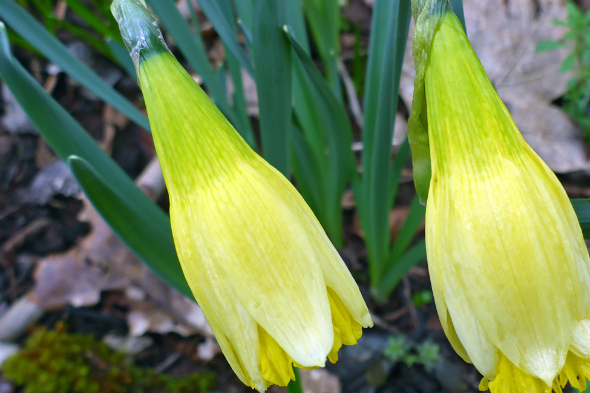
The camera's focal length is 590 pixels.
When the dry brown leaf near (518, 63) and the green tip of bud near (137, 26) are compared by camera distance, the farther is the dry brown leaf.
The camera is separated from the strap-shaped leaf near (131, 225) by 10.0 cm.
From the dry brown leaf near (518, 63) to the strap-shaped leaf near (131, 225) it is 14.0 cm.
